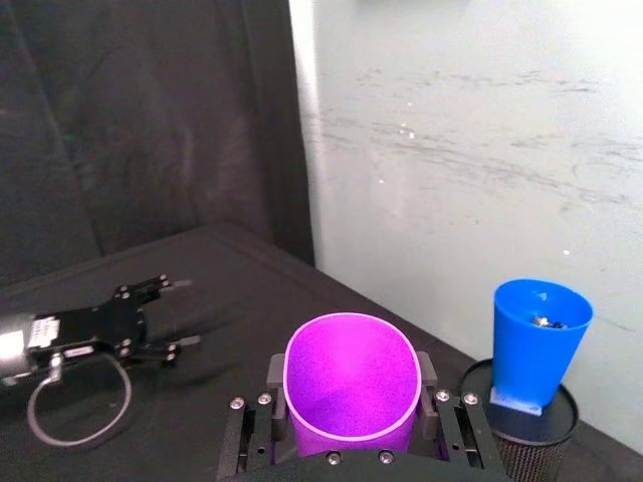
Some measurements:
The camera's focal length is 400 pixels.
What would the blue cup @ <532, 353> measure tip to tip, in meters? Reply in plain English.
Approximately 0.092 metres.
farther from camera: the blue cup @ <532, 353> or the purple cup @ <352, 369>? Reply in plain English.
The blue cup.
